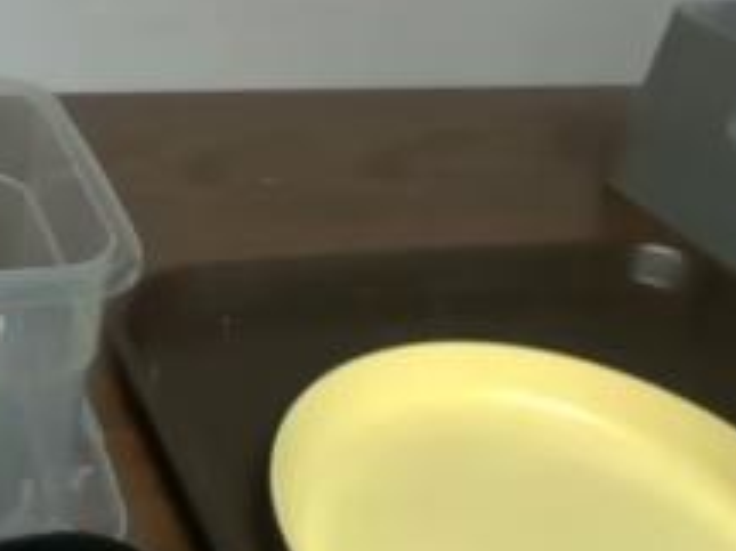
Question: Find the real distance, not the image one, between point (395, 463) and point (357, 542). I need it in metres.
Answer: Around 0.044 metres.

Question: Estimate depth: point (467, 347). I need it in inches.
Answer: It's 16.9 inches away.

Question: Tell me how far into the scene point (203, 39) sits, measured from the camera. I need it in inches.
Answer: Estimated at 24.8 inches.

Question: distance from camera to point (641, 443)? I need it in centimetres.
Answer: It's about 42.0 centimetres away.

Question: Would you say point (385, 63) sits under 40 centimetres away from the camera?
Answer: no

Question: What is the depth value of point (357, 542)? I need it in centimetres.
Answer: Approximately 34.7 centimetres.

